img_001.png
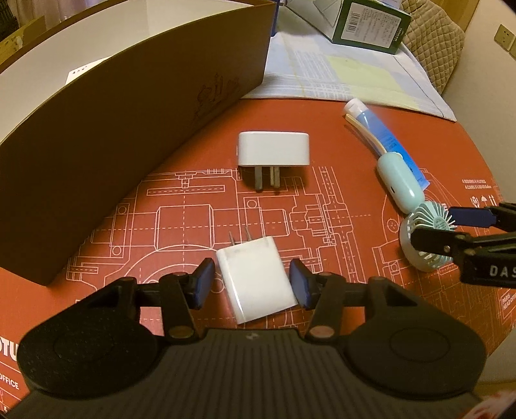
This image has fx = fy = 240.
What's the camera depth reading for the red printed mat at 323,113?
around 276 millimetres
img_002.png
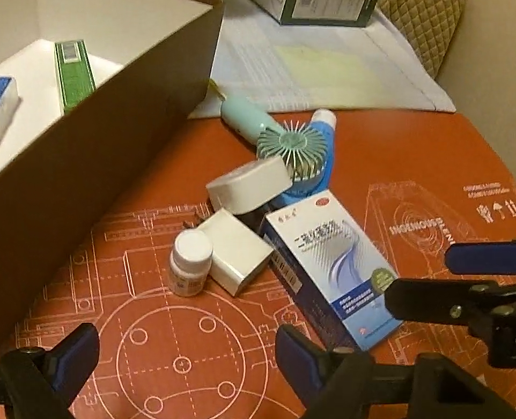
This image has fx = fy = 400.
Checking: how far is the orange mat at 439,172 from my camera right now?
around 455 millimetres
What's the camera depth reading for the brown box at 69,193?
around 227 millimetres
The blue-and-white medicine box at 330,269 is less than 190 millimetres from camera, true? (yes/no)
no
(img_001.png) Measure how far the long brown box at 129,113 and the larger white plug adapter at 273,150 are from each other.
around 109 millimetres
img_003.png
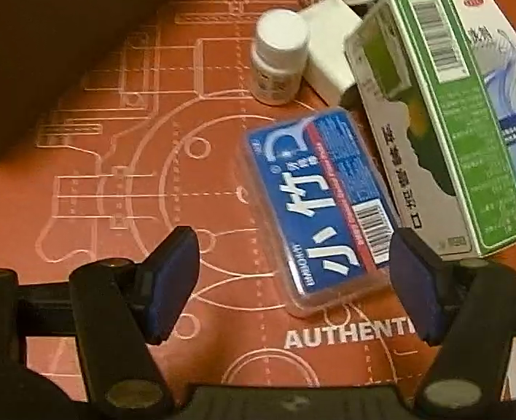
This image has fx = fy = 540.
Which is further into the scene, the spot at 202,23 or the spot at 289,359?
the spot at 202,23
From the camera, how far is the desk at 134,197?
around 252 millimetres
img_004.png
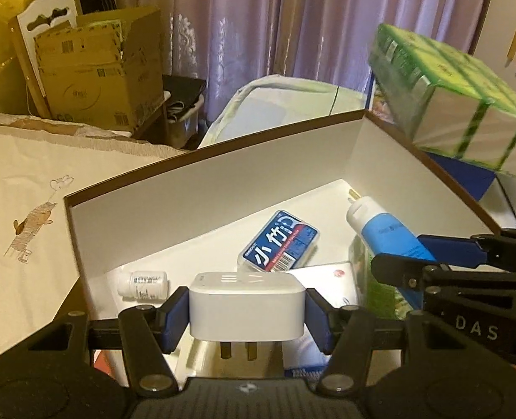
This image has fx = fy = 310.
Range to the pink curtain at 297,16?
around 1155 millimetres
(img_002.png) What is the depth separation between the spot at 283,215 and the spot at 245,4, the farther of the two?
around 322 millimetres
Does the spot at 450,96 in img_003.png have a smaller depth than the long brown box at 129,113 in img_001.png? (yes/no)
no
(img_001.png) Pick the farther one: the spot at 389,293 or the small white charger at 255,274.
the small white charger at 255,274
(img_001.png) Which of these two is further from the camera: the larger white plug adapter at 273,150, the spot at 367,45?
the spot at 367,45
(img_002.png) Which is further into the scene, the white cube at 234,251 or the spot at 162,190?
the spot at 162,190
